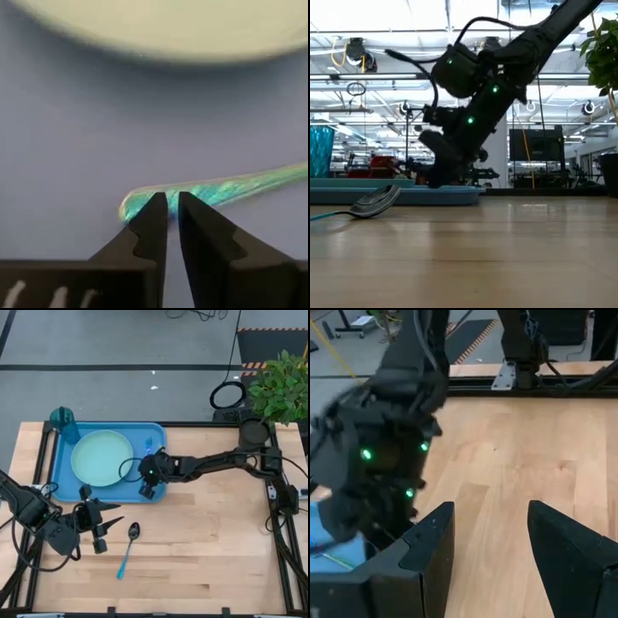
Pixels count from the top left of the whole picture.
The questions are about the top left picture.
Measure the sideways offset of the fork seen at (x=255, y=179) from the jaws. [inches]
right: 1.7 inches
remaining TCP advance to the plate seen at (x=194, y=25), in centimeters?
8.1 centimeters
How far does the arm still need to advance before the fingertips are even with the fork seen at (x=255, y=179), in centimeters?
2.3 centimeters
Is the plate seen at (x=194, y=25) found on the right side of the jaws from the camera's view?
yes
